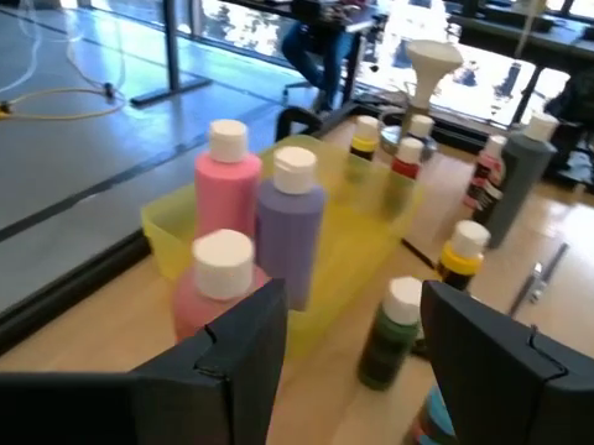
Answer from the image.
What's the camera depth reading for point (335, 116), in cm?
72.1
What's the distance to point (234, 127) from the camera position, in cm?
28.8
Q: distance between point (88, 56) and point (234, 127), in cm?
370.3
